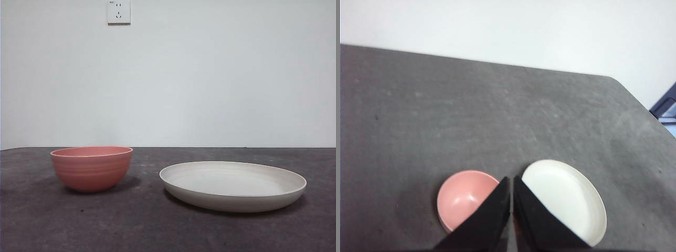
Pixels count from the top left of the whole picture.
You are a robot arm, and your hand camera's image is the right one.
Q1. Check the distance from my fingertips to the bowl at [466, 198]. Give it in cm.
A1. That's about 34.6cm.

